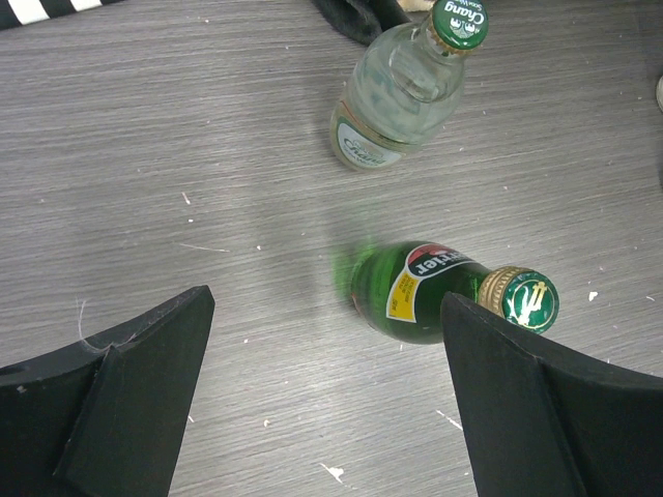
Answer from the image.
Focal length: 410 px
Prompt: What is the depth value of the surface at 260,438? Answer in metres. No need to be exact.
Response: 0.31

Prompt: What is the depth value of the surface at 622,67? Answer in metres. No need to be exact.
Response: 0.40

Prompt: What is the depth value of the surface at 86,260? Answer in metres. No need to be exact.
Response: 0.30

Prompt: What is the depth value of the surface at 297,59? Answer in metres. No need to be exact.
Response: 0.33

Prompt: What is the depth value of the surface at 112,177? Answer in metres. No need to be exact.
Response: 0.30

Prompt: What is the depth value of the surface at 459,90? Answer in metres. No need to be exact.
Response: 0.22

